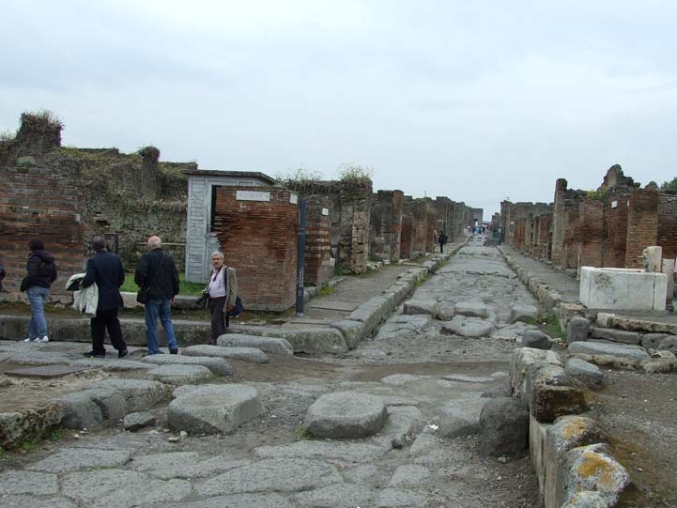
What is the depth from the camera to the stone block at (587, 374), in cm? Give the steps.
Edge pixels: (565, 363), (604, 383)
True size across the line of sight ≈ 34.8 cm
Apparent size = √((604 - 565)² + (383 - 363)²) = 44 px
Focal length ≈ 700 px
Depth = focal length · true size / apparent size = 700 · 34.8 / 44 = 553.6 cm
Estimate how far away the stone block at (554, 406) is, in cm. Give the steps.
Edge pixels: (528, 404), (587, 404)
True size across the line of sight ≈ 35.9 cm
Apparent size = 587 - 528 = 59 px
Depth = focal length · true size / apparent size = 700 · 35.9 / 59 = 425.9 cm
